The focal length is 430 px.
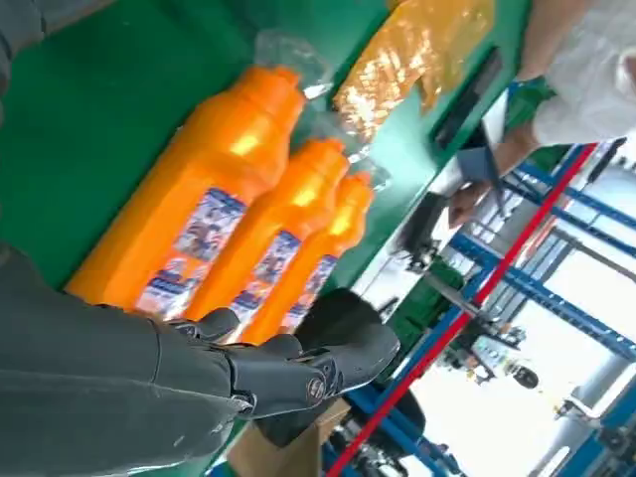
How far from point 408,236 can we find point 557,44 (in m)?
0.427

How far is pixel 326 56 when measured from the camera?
396 mm

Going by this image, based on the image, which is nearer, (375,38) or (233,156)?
(233,156)

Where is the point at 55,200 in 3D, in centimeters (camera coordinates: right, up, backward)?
(-17.0, 2.5, -26.6)

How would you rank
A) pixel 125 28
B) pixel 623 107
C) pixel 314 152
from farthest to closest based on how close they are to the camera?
pixel 623 107
pixel 314 152
pixel 125 28

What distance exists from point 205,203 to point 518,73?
2.485 ft

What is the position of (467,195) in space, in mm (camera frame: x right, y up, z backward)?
(357, 104, -1056)

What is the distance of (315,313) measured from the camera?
2.333ft

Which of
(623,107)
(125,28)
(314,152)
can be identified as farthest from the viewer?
(623,107)

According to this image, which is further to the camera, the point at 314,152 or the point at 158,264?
the point at 314,152

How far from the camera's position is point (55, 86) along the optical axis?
0.228m

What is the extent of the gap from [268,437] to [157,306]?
546 millimetres

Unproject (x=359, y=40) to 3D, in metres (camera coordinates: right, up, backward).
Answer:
(0.039, 0.193, -0.420)

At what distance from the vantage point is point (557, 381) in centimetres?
397.3

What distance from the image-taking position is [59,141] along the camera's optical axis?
247 mm

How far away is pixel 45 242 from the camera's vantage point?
27.8cm

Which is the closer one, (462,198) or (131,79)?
(131,79)

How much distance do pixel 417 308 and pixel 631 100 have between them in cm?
203.6

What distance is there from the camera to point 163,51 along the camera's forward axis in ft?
0.880

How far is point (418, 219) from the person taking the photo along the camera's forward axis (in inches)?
35.50

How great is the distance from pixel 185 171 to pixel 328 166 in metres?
0.160

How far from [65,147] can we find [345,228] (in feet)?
1.000

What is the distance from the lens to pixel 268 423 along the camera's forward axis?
73.0 cm
